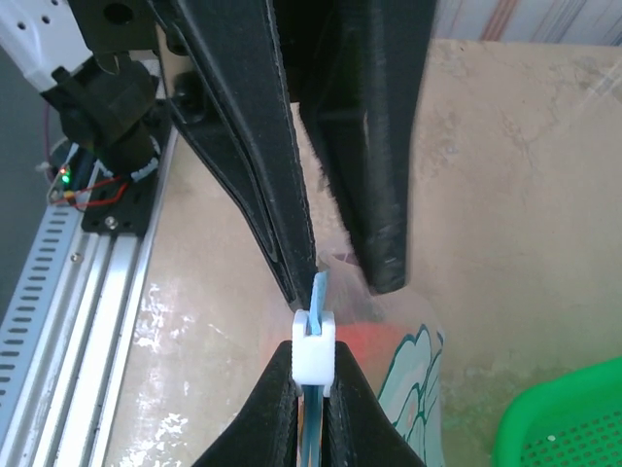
Input: Looking at this photo, what's the depth of the spot at pixel x=229, y=358?
Output: 36.7 centimetres
Input: Compute the depth of the spot at pixel x=321, y=101 in camera coordinates.
Output: 9.4 centimetres
Input: Find the distance between the spot at pixel x=183, y=279 and the camera.
Output: 40.2 centimetres
